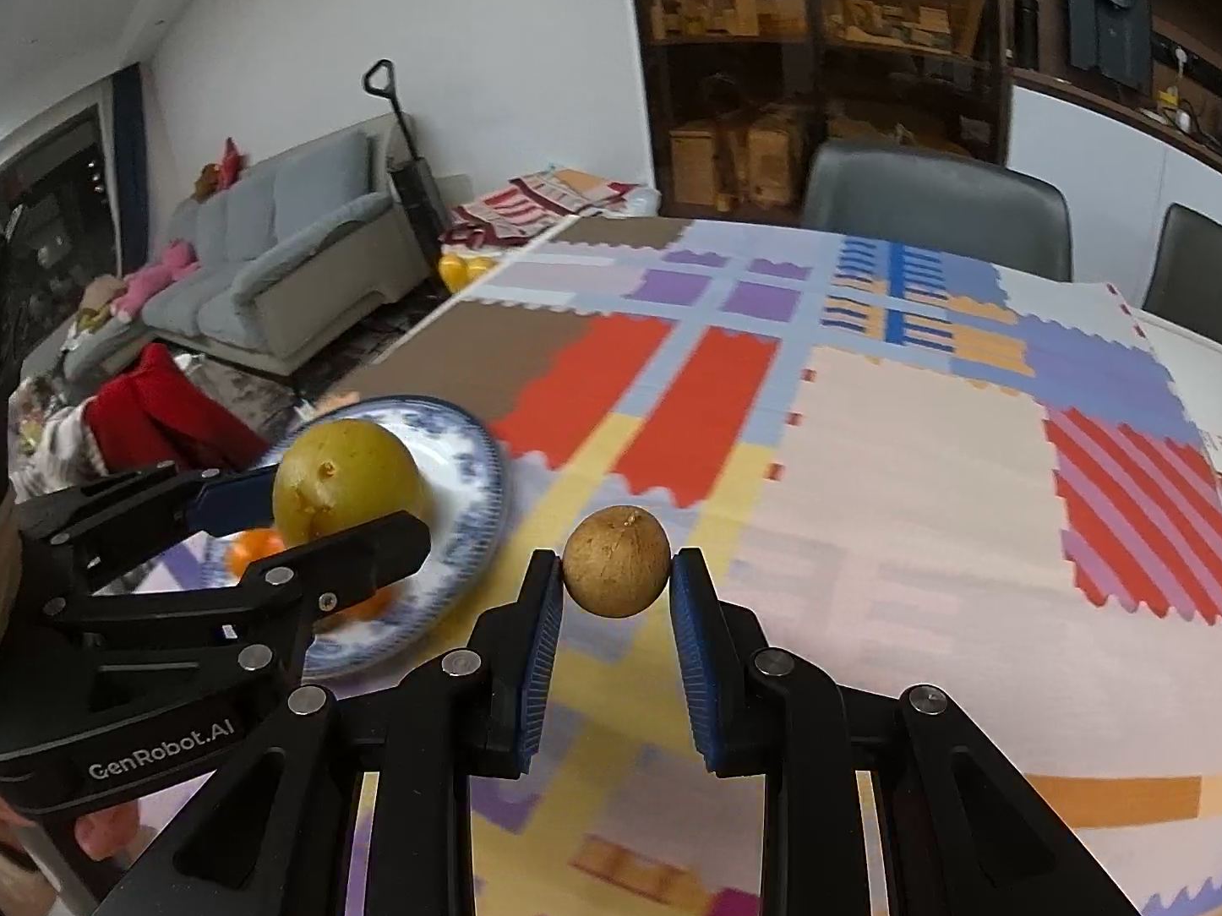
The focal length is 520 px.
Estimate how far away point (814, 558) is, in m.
0.239
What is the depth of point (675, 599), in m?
0.112
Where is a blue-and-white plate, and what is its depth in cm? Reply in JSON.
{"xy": [455, 450], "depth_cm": 32.0}
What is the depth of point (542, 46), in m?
1.342
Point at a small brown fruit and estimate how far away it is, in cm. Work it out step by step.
Pixel: (614, 561)
Endpoints: (616, 506), (616, 617)
Size in the image = 617 - 506 = 111 px
Actual size: about 2.6 cm
Distance from the camera = focal length * actual size / size in the image = 520 * 2.6 / 111 = 12.2 cm
